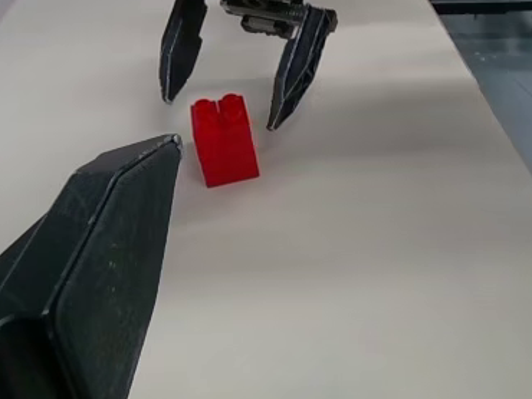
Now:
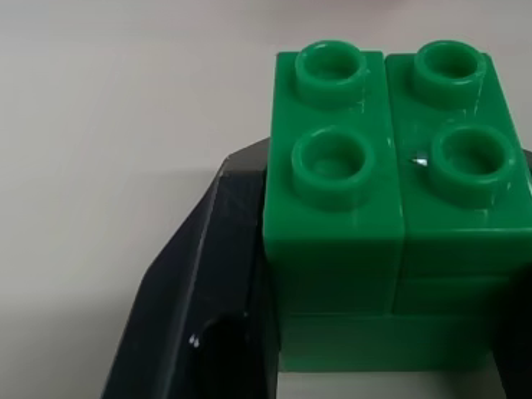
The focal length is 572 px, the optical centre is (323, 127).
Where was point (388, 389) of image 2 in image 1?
out of view
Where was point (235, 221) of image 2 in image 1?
on the gripper
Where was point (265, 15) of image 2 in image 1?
hidden
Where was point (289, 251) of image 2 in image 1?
on the gripper
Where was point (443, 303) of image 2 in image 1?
out of view
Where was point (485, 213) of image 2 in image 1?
out of view
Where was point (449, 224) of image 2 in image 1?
out of view
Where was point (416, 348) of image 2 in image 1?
out of view
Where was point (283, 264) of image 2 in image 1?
on the gripper
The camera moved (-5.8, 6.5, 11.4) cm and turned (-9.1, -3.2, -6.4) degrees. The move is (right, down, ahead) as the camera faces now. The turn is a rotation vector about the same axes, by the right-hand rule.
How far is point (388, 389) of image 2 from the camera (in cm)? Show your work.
Match in image 1: out of view, so can't triangulate
Depth by eye ≈ 7.7 cm
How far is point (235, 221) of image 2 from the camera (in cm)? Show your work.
Match in image 1: it moves with the camera, so can't triangulate
Depth by eye ≈ 7.0 cm
